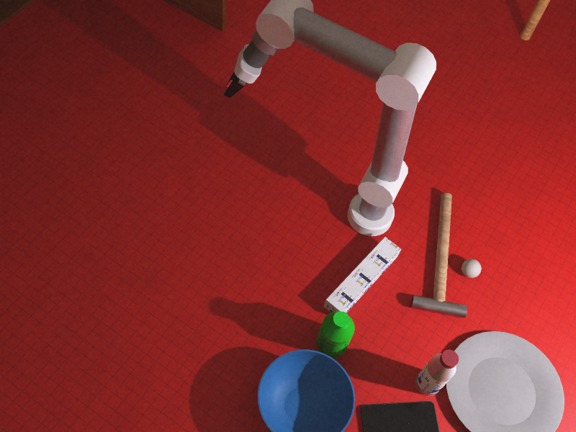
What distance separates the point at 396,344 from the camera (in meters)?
1.34

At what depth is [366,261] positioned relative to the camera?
1391 mm

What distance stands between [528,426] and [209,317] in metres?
0.64

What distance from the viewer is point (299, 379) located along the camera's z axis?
1.28m

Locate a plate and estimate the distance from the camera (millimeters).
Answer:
[505, 386], 1313 millimeters

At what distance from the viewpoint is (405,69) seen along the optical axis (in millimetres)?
1074

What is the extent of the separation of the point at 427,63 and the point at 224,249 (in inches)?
22.69

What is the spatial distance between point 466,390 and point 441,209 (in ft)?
1.30

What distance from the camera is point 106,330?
130.7cm

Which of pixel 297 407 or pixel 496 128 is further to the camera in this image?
pixel 496 128

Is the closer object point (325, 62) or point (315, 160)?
point (315, 160)

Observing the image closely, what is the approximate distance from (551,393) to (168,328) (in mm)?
749

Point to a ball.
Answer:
[471,268]

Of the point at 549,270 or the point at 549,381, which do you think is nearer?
the point at 549,381

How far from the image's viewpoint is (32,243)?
1.39 m

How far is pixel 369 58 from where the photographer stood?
111.3 cm

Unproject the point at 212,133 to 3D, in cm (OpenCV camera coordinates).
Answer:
(-17.6, -19.1, 156.8)

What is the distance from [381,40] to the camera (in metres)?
1.77

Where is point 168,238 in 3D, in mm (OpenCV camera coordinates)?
(-251, 47, 1419)
